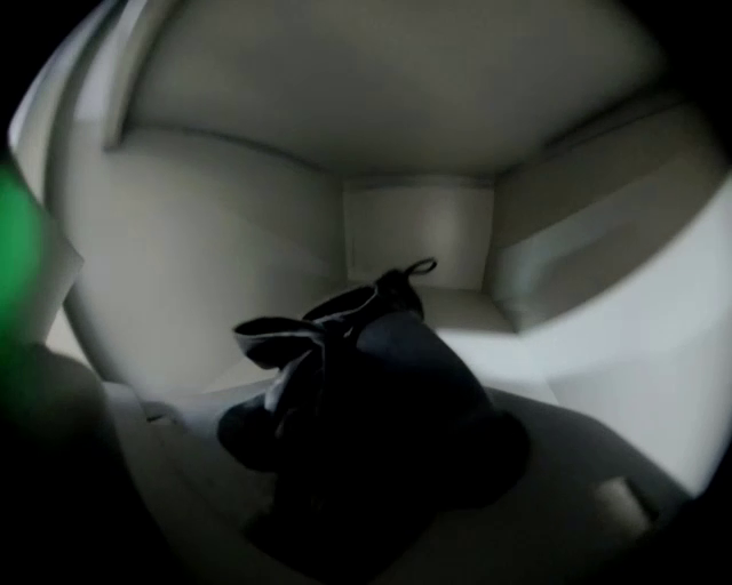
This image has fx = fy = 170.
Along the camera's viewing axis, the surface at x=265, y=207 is 160 millimeters out.
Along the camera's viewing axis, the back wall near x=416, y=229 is 305 millimeters out.
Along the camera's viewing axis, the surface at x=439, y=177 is 256 millimeters out.
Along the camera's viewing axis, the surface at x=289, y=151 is 161 millimeters out.
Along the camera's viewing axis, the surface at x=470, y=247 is 284 millimeters out.
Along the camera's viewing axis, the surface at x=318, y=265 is 279 millimeters out.
